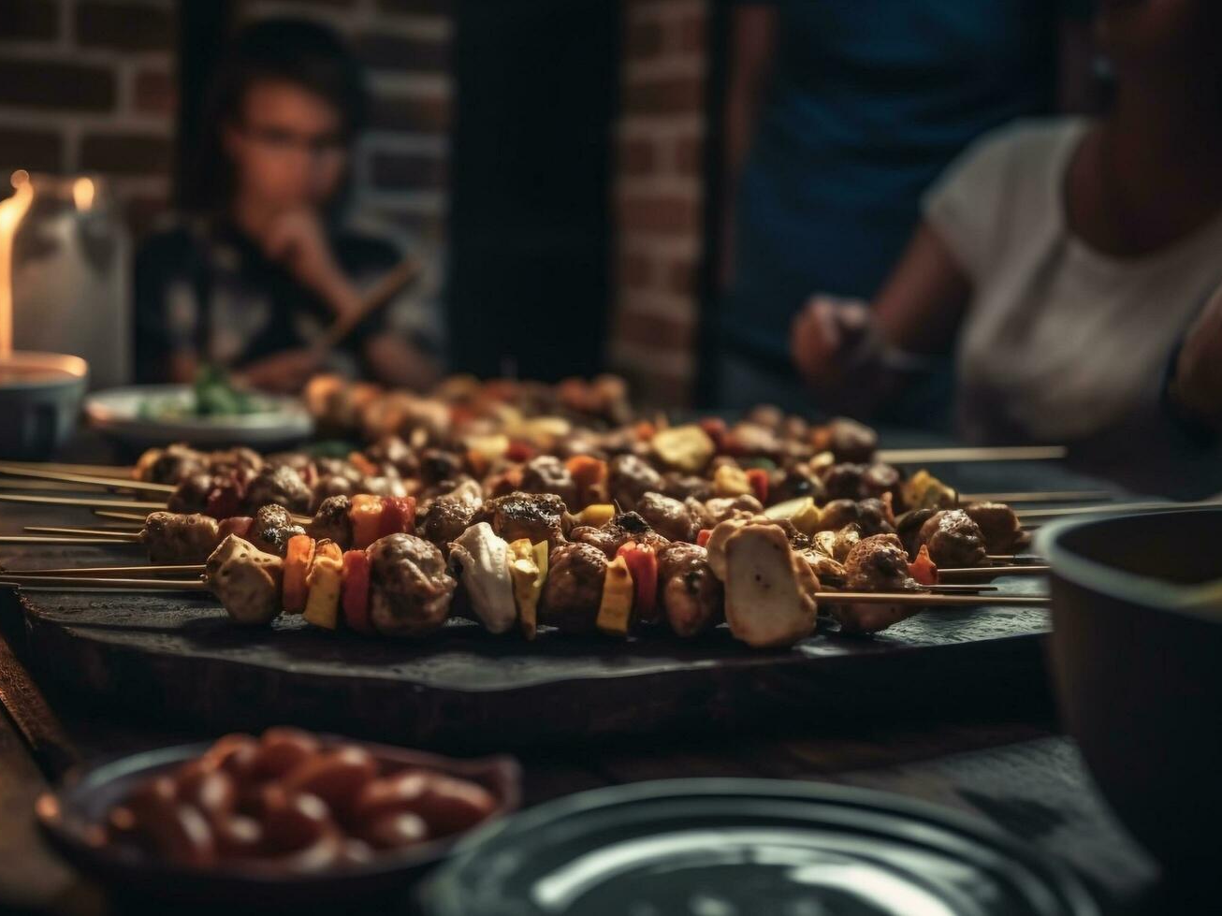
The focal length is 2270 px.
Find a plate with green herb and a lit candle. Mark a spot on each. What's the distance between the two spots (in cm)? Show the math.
Plate with green herb: at (198, 414), depth: about 119.1 cm
Lit candle: at (6, 263), depth: about 131.0 cm
Gap across the image: about 15.7 cm
Depth gap = 131.0 - 119.1 = 11.9 cm
Total distance = sqrt(gap across the image^2 + depth gap^2) = sqrt(15.7^2 + 11.9^2) = 19.7 cm
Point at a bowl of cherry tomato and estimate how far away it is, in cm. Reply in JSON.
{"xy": [272, 820], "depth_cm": 68.1}
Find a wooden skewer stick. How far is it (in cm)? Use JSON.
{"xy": [27, 579], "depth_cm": 87.4}
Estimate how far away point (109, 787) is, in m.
0.69
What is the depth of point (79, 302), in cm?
131.9
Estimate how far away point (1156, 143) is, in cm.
143.8
